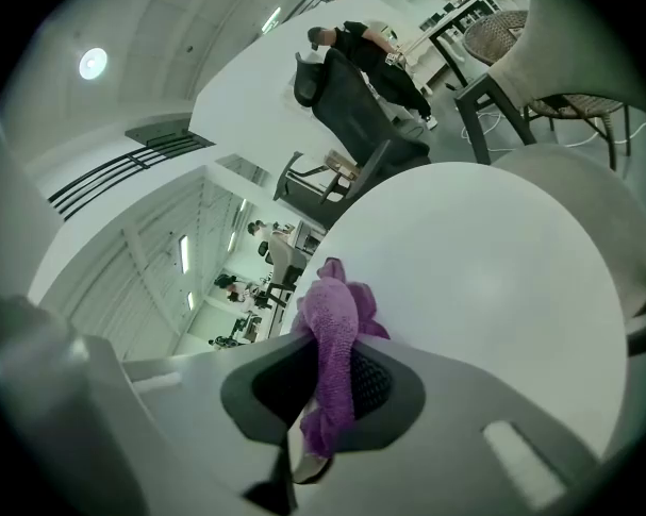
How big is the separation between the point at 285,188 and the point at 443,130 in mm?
2025

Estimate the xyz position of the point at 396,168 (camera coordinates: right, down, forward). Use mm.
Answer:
(252, -308, 481)

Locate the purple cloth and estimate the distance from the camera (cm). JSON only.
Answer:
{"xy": [334, 327], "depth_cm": 9.3}

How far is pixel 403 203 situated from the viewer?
184 millimetres

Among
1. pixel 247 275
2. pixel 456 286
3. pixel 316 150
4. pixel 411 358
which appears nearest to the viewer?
pixel 411 358

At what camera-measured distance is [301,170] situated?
6.346ft

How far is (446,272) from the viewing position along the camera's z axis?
0.103 meters

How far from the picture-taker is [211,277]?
14.480ft

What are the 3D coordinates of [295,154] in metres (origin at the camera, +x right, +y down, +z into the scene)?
(-0.375, -1.367, 1.902)

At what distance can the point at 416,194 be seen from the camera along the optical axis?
0.551 ft

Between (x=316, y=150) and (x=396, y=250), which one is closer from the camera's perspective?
(x=396, y=250)

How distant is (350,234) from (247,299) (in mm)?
2200

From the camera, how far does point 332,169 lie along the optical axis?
2.033 m

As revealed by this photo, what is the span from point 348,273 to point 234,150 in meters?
3.684

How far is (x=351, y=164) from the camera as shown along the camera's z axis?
269.6cm

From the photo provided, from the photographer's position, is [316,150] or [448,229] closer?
[448,229]

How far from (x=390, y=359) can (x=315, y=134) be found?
3.237 m

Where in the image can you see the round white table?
(500, 272)

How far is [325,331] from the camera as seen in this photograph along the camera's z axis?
0.093 metres
